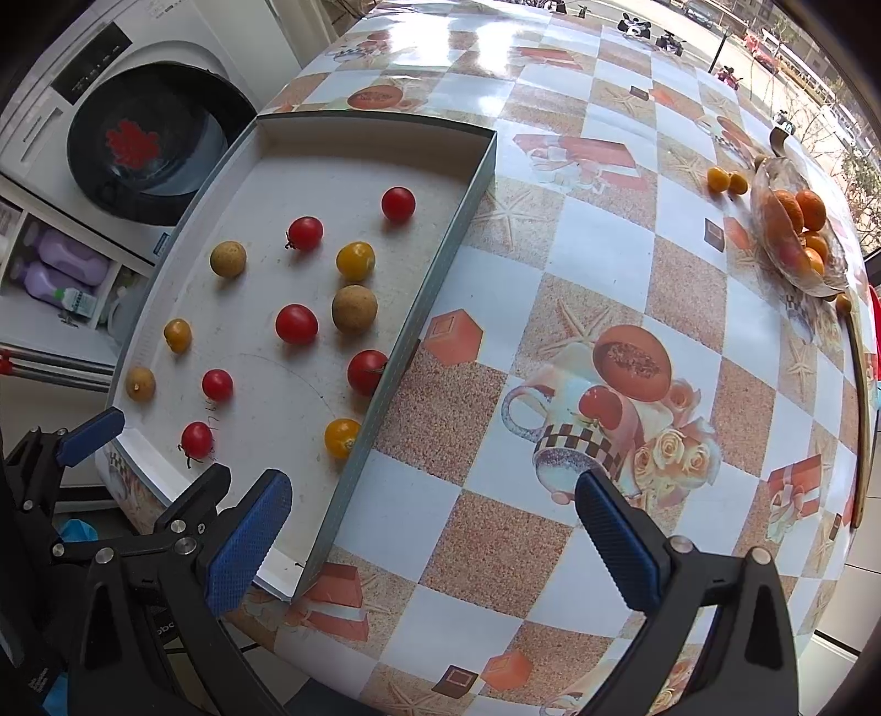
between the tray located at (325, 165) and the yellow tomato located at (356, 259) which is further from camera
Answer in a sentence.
Of the pair the tray located at (325, 165) and the yellow tomato located at (356, 259), the one farther out is the tray.

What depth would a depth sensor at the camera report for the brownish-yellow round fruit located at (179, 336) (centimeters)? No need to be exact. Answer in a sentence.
The estimated depth of the brownish-yellow round fruit located at (179, 336) from the camera is 19 centimetres.

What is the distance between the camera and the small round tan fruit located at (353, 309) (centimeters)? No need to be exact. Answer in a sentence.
Relative to the camera, the small round tan fruit located at (353, 309) sits at a depth of 17 centimetres.

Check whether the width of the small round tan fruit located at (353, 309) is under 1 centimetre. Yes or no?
no

